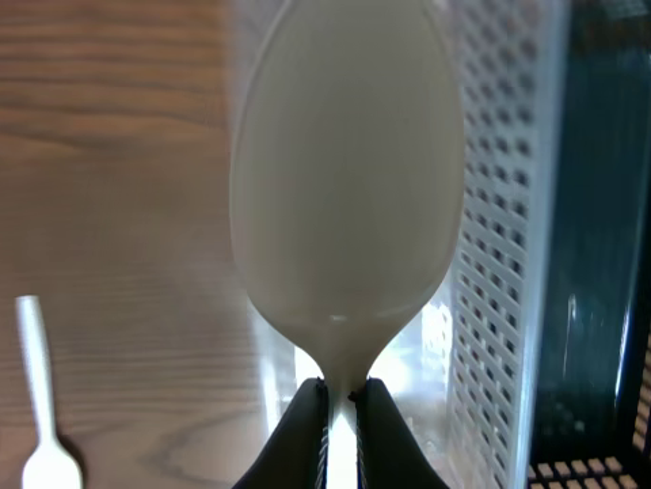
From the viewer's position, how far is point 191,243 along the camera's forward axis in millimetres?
271

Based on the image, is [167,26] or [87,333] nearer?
[167,26]

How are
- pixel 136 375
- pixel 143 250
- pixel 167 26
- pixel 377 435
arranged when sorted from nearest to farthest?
1. pixel 377 435
2. pixel 167 26
3. pixel 143 250
4. pixel 136 375

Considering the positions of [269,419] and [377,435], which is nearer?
[377,435]

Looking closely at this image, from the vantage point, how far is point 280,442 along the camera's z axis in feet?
0.214

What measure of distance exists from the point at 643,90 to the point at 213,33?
0.249m

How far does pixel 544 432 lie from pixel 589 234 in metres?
0.145

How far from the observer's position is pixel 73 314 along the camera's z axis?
281 mm

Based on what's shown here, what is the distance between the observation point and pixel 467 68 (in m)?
0.246

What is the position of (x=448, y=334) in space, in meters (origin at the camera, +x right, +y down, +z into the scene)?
(0.081, 0.060, 0.289)

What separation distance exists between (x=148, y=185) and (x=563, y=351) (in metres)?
0.287

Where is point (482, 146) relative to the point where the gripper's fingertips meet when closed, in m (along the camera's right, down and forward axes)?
(0.091, -0.092, 0.161)

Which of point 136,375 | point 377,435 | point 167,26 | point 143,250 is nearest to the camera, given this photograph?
point 377,435

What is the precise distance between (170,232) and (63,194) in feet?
0.212

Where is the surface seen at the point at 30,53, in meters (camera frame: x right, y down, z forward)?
(-0.160, -0.104, 0.241)

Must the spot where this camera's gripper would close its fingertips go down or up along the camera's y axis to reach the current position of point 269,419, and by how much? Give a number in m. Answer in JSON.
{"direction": "down", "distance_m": 0.086}

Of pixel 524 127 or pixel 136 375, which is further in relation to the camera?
pixel 136 375

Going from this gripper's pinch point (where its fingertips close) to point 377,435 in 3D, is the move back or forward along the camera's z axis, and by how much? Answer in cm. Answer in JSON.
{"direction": "back", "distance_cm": 2.9}

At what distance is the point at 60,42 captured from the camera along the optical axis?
240 millimetres

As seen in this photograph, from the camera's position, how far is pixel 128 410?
0.300m

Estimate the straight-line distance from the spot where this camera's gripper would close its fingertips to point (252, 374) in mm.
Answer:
212

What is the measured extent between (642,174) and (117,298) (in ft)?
1.098

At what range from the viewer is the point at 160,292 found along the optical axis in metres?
0.279

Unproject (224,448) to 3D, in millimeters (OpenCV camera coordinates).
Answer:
(-71, 143, 309)

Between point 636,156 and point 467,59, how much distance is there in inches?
4.80

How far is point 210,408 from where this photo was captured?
300 mm

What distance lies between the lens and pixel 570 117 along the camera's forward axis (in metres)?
0.254
